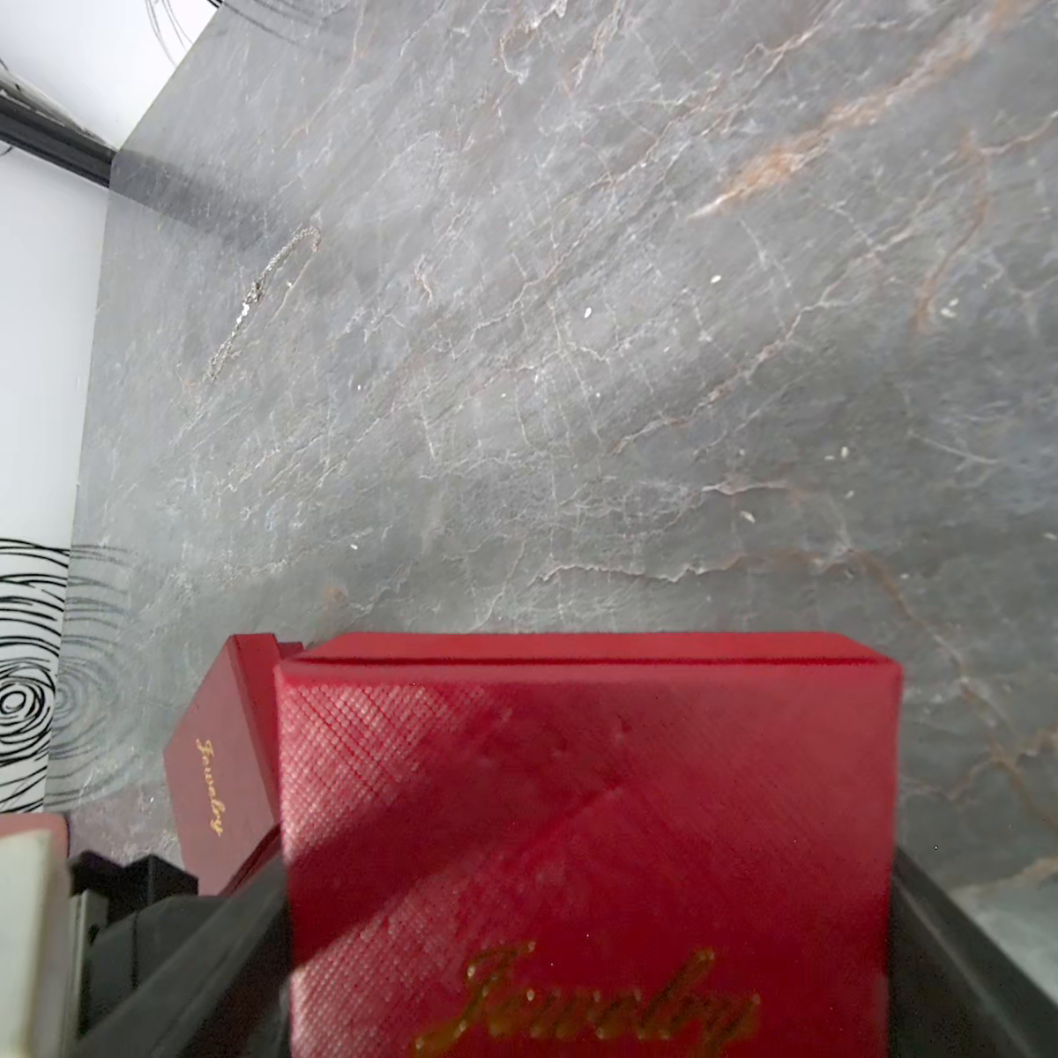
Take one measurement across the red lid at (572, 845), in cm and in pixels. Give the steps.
Physical size ≈ 7.9 cm
Edges: (284, 845), (894, 845)
Apparent size = 894 - 284 = 610 px
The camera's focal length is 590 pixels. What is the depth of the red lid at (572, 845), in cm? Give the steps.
Distance = focal length · physical size / apparent size = 590 · 7.9 / 610 = 7.6 cm
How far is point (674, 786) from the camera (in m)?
0.077
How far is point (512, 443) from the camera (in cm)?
21.6
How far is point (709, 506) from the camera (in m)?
0.166
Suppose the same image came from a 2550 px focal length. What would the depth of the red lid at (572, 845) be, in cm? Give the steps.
Distance = focal length · physical size / apparent size = 2550 · 7.9 / 610 = 33.0 cm
